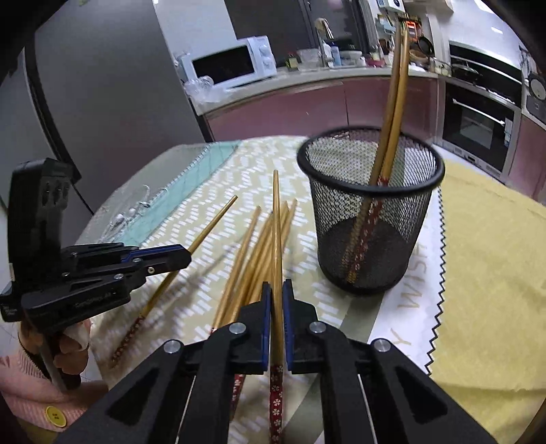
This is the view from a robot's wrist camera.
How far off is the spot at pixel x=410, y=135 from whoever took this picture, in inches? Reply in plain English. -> The distance from the camera to the spot at pixel x=410, y=135 is 4 inches.
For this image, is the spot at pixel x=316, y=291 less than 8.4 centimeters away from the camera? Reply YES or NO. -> NO
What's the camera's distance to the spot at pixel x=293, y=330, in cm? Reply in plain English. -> From where the picture was taken, the spot at pixel x=293, y=330 is about 8 centimeters away.
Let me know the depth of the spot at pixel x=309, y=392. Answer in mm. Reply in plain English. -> From the lens, the spot at pixel x=309, y=392 is about 107 millimeters away.
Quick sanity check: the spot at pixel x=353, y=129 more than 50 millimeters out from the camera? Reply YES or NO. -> YES
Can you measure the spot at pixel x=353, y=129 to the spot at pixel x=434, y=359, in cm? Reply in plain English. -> A straight line from the spot at pixel x=353, y=129 to the spot at pixel x=434, y=359 would be 18 centimeters long.
